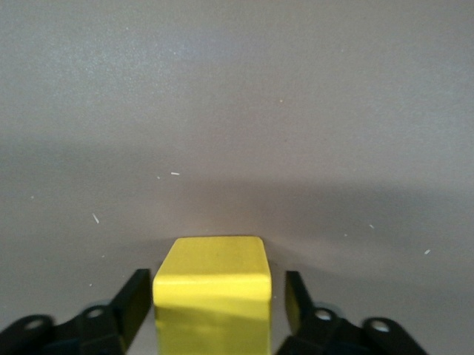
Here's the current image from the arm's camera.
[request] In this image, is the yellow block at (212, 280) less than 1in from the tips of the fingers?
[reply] No
